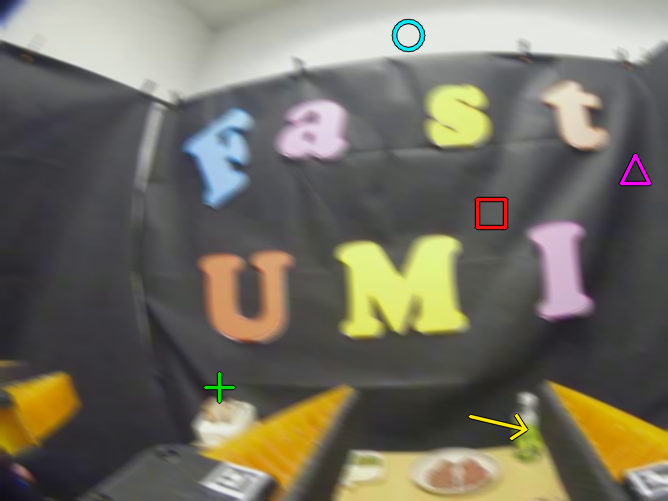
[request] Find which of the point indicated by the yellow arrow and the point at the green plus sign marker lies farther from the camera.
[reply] the point at the green plus sign marker
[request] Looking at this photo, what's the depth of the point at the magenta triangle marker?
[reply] 77.9 cm
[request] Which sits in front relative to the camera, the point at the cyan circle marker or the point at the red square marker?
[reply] the point at the red square marker
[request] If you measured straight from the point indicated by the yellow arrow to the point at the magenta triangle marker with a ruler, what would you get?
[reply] 95.7 cm
